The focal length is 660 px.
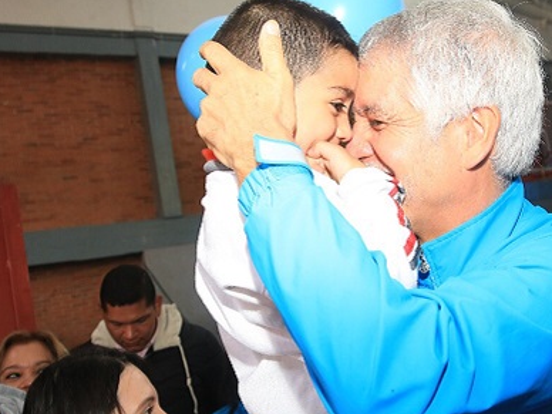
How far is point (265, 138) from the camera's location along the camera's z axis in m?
0.90

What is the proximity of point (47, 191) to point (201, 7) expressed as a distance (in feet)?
11.6

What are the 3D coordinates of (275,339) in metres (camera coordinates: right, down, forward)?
(0.00, 0.20, 1.01)

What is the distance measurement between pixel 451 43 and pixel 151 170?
8.57 meters

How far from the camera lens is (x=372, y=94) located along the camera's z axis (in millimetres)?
1197

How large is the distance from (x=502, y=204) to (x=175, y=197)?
327 inches

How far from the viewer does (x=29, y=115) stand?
8615 millimetres

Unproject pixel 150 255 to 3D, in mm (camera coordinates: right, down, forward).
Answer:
(-1661, 643, 8837)

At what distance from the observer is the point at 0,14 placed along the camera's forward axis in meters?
8.27

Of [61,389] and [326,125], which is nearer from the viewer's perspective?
[326,125]

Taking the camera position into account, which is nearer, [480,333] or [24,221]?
[480,333]

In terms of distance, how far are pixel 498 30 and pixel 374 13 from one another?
1166 millimetres

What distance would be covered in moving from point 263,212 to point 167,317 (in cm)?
368

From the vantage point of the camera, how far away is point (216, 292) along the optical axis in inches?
42.2

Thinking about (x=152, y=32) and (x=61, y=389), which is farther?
(x=152, y=32)

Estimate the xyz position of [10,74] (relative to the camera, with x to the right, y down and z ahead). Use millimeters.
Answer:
(-3323, -1658, 8555)

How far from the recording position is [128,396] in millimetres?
2005

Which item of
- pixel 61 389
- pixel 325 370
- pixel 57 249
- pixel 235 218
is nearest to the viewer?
pixel 325 370

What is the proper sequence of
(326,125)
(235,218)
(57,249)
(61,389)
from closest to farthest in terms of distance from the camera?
(235,218), (326,125), (61,389), (57,249)

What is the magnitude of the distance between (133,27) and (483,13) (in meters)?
8.80

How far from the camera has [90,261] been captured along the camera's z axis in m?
8.68

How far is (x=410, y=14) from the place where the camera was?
1195mm

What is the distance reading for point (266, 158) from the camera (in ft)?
2.91
